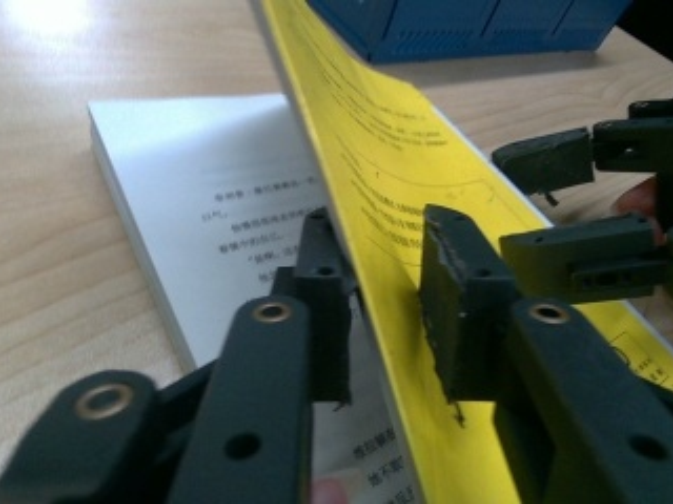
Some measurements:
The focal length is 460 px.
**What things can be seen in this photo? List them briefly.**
book, yellow cover, gripper jaws, blue plastic object, table

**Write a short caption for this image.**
Gripper holding open a book's cover

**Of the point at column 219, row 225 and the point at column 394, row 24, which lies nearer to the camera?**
the point at column 219, row 225

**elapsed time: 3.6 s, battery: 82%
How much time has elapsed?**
3.6 s

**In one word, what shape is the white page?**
rectangular

